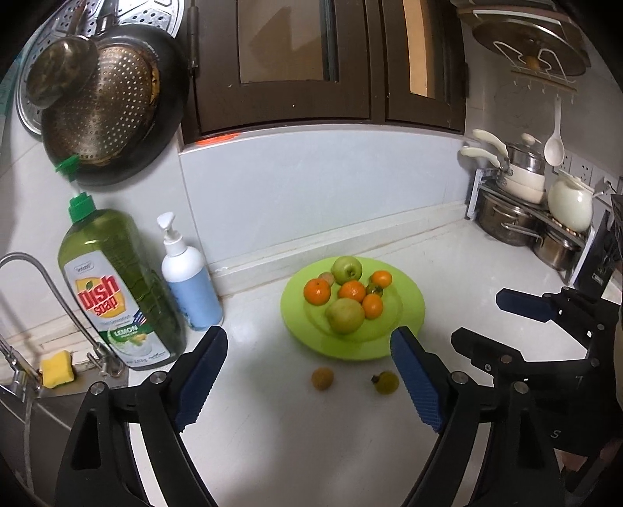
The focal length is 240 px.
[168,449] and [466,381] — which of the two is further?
[466,381]

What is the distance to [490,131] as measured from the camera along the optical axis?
49.3 cm

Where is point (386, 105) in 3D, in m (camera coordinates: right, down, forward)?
(0.173, -0.357, 0.430)

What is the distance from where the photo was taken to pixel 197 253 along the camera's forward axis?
0.288 metres

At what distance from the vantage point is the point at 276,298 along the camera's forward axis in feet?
1.313

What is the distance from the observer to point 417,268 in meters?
0.449

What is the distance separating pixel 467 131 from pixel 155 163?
82.9 centimetres

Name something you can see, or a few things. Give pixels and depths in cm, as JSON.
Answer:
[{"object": "white counter", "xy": [273, 429], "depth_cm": 22.2}, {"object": "green plate", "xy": [409, 312], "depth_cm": 33.8}]

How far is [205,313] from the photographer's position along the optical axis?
312mm

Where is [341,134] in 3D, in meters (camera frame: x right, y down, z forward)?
(0.055, -0.219, 0.358)

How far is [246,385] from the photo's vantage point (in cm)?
26.9

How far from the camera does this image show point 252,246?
402mm

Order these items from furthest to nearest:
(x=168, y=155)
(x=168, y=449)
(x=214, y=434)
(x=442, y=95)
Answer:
1. (x=442, y=95)
2. (x=168, y=155)
3. (x=214, y=434)
4. (x=168, y=449)

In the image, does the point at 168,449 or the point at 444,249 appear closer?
the point at 168,449

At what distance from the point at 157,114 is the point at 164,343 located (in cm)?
29.2

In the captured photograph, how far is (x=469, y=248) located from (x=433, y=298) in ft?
0.801

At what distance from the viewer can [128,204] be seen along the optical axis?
0.266 meters

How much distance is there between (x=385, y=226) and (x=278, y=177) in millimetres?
264
